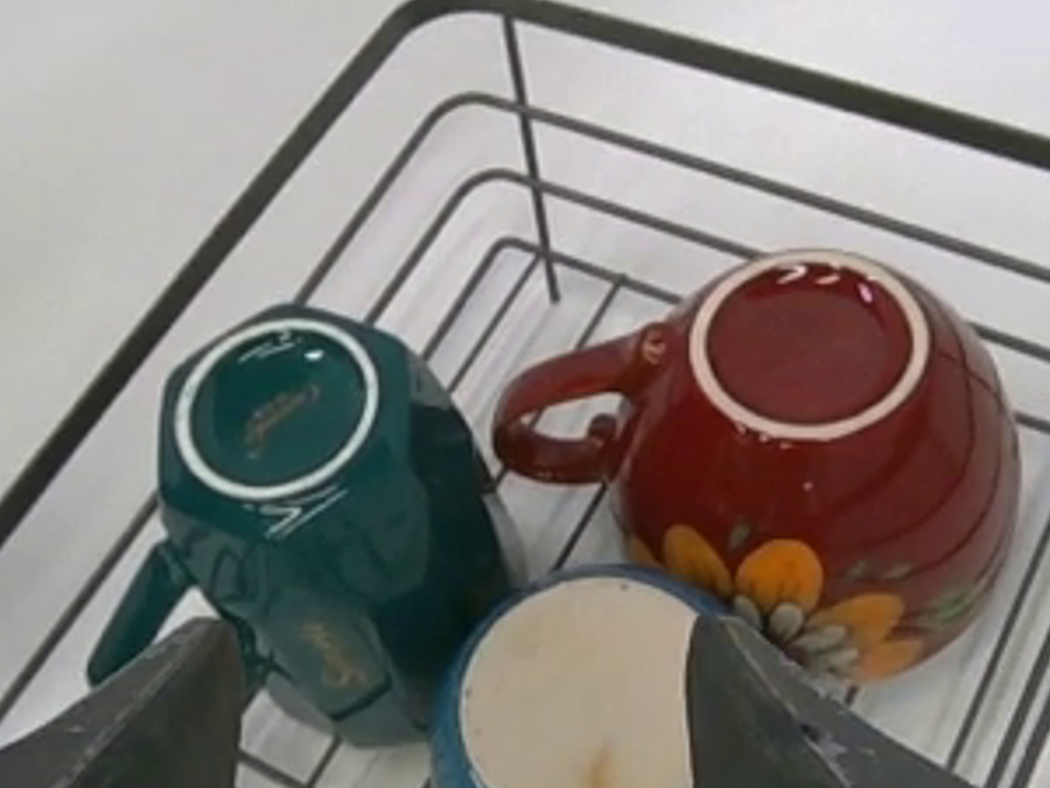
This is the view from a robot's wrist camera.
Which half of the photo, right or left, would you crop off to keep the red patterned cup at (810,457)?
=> Left
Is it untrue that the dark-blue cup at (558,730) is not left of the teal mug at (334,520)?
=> No
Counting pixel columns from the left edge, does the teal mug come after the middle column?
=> No
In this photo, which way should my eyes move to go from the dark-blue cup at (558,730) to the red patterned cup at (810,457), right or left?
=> Right
